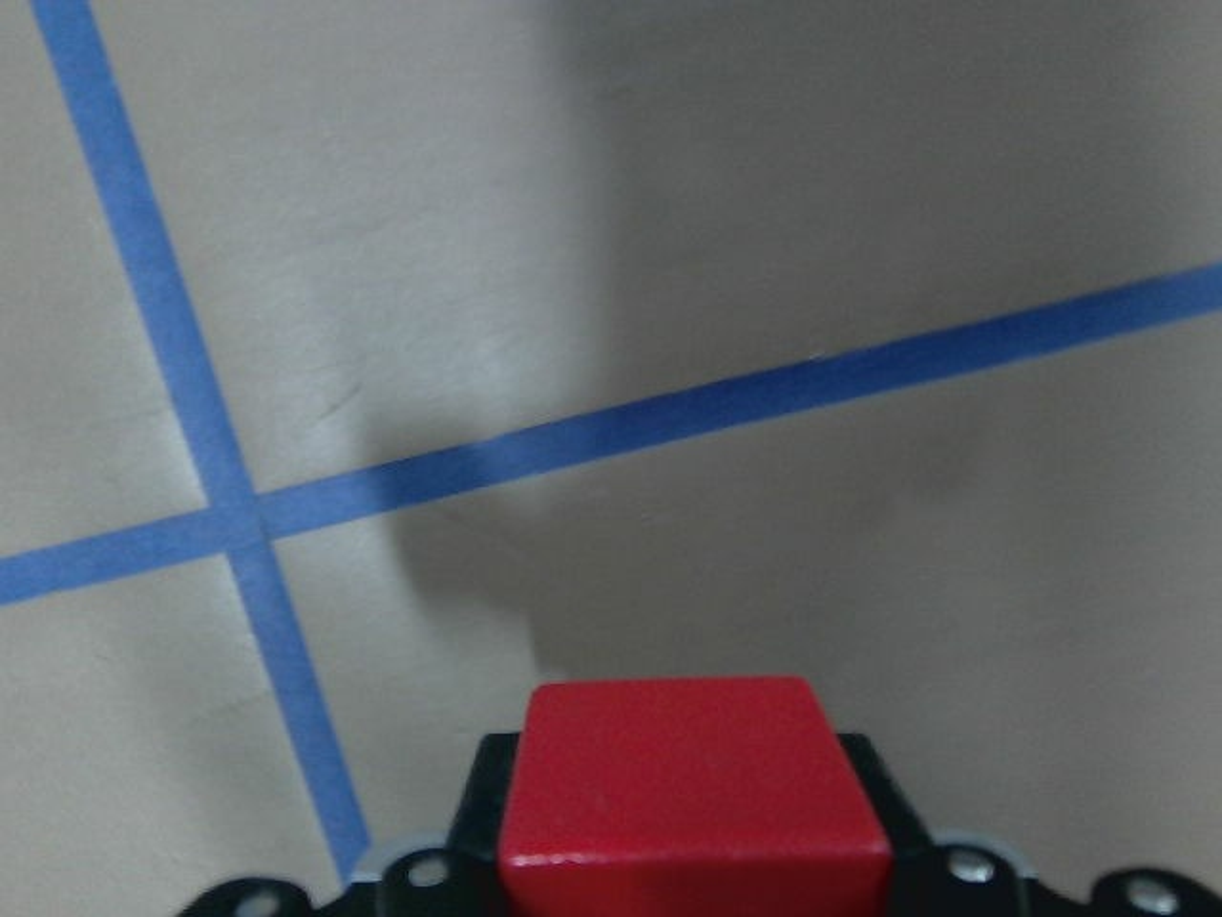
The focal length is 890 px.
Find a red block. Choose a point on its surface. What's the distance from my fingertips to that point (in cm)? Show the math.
Where the fingertips would meet: pixel (684, 779), depth ≈ 16.0 cm
Red block: pixel (673, 797), depth ≈ 11.2 cm
Ahead = object depth − fingertip depth = 11.2 − 16.0 = -4.8 cm
Right of the fingertips ≈ -0.5 cm
Down from the fingertips ≈ -1.5 cm
Straight-line distance = √(ahead² + right² + down²) = √((-4.8)² + (-0.5)² + (-1.5)²) = 5.1 cm
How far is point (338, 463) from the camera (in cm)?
17.9
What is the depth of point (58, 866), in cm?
19.9
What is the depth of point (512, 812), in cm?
11.1
